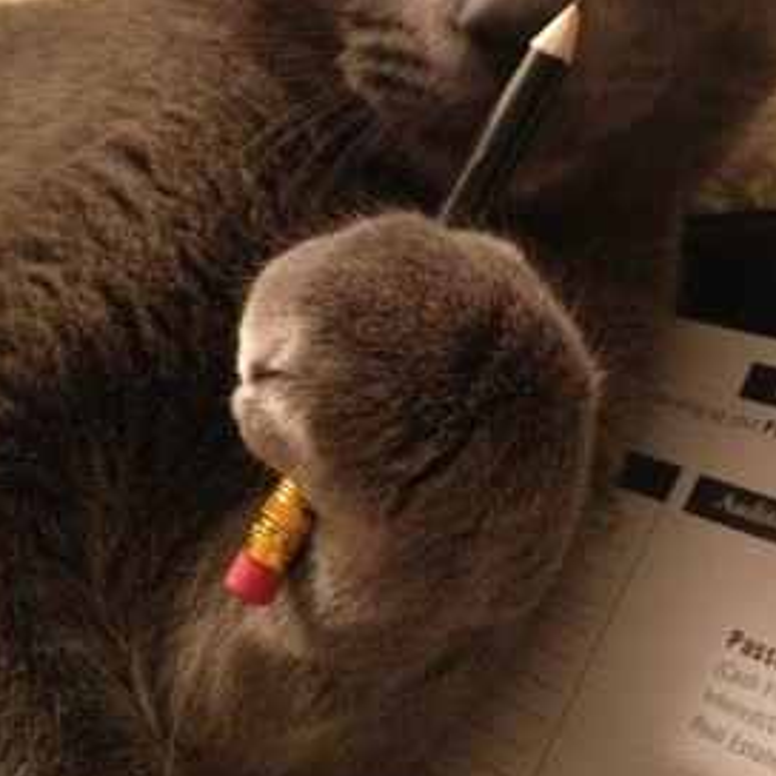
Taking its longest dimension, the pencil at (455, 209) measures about 9.8 centimeters.
